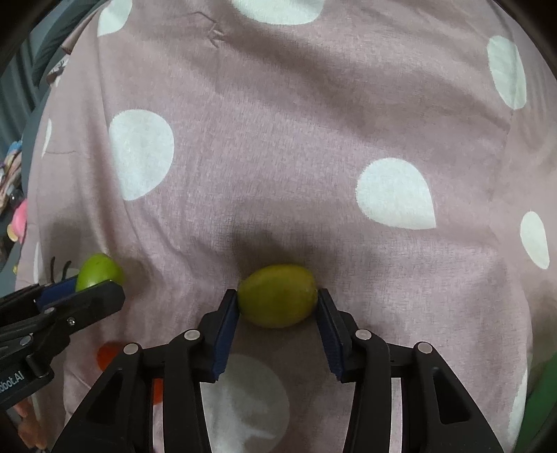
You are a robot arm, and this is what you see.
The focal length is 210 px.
**Question:** the depth at the yellow-green fruit located at column 277, row 295? In metres, please.
**Answer:** 0.10

**Question:** checking depth order, the spot at column 300, row 366 or the spot at column 206, row 86 nearer the camera?
**Answer:** spot at column 300, row 366

**Question:** The spot at column 190, row 108 — depth? In metres, please.
**Answer:** 0.13

